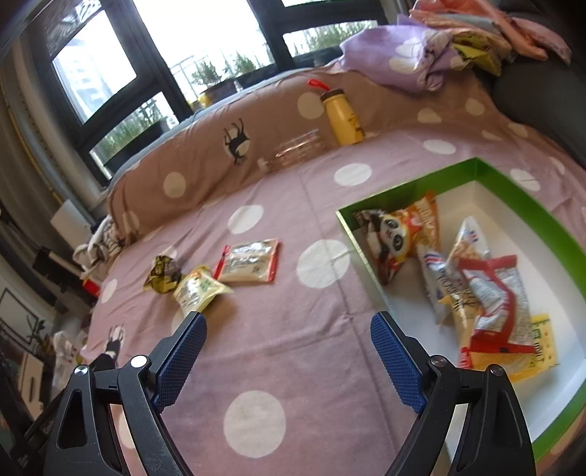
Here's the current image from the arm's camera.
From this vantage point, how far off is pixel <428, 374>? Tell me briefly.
Estimated at 6.1 cm.

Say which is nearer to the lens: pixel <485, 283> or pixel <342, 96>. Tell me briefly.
Looks like pixel <485, 283>.

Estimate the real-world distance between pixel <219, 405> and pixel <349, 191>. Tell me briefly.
33.4 cm or so.

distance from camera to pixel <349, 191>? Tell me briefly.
Depth: 34.4 cm.

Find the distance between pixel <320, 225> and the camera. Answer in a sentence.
I'd say 31.4 cm.

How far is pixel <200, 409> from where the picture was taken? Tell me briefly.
Looks like 18.0 cm.

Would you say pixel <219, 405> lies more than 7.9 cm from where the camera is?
yes

